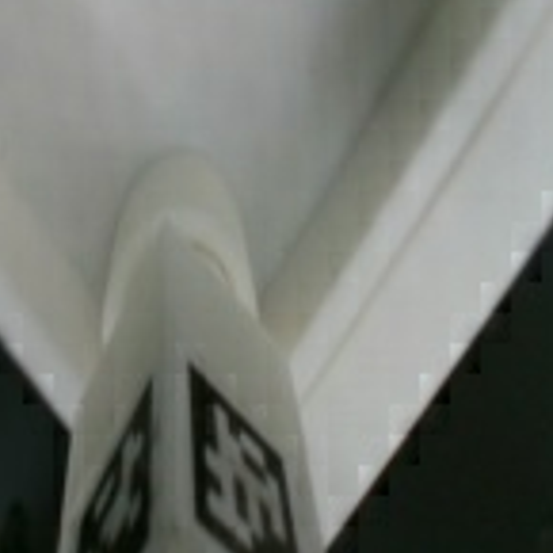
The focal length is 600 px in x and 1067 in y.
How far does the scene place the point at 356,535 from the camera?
0.594 feet

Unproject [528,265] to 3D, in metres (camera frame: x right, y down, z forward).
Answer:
(0.069, -0.002, 0.171)

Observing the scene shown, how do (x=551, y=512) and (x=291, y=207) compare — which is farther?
(x=551, y=512)

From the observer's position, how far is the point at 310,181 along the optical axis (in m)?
0.154

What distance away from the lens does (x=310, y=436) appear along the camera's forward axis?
14.0 cm

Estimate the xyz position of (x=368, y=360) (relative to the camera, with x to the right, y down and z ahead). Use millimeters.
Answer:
(21, 11, 138)

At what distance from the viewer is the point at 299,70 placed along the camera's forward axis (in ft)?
0.485

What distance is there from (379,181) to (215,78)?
0.137 feet

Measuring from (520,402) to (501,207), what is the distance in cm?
5.8

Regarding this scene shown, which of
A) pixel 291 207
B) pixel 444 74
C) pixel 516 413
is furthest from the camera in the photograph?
pixel 516 413

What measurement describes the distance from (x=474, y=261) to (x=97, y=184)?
0.089 metres

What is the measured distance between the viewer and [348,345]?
136 mm

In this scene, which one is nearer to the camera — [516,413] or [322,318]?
[322,318]

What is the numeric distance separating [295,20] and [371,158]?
2.6cm

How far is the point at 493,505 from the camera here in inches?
7.34

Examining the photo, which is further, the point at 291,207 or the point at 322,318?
the point at 291,207

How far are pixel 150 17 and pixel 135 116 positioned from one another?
1.4 cm

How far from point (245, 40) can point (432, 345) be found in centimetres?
5.9

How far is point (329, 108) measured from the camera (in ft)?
0.496

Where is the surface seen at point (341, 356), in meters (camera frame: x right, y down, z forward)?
(0.014, 0.010, 0.136)

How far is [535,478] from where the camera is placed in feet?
0.614

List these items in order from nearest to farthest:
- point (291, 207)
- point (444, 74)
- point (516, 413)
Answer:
1. point (444, 74)
2. point (291, 207)
3. point (516, 413)

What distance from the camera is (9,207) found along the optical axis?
0.445 ft
